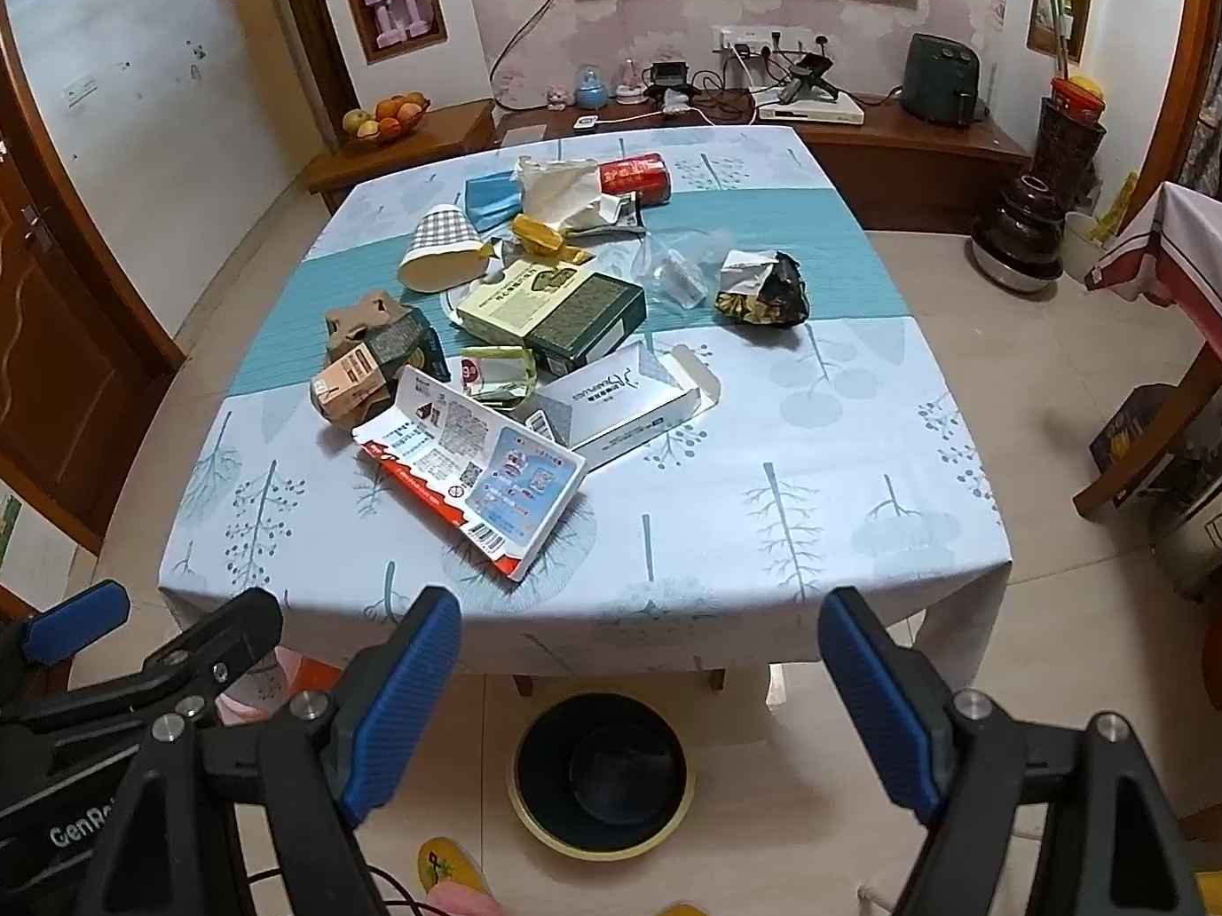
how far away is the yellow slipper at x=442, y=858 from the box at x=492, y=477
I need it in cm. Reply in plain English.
The straight-line distance between the box at x=492, y=477 and the yellow slipper at x=442, y=858 is 79 centimetres.
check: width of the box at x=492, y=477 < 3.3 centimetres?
No.
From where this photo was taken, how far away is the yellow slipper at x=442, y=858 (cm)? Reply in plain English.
From the viewpoint of this photo, the yellow slipper at x=442, y=858 is 68 centimetres away.
